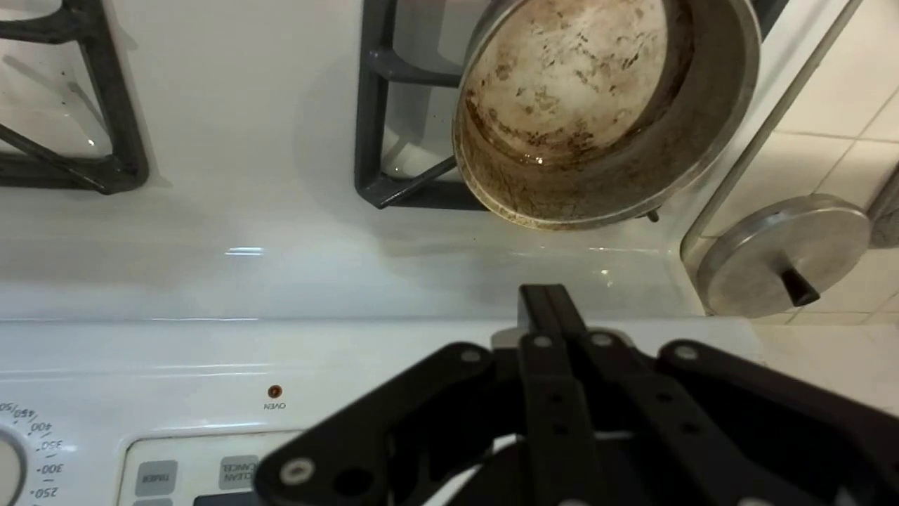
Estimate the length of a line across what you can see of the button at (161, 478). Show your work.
Physical size ≈ 1.9 cm
Edges: (137, 478), (175, 478)
Size in pixels = 175 - 137 = 38 px
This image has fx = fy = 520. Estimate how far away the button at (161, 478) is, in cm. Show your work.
Depth = focal length * physical size / size in pixels = 520 * 1.9 / 38 = 26.0 cm
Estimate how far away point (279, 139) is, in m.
0.35
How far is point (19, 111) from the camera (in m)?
0.33
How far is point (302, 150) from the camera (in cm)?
36.1
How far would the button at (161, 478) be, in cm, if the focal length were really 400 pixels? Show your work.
Depth = focal length * physical size / size in pixels = 400 * 1.9 / 38 = 20.0 cm
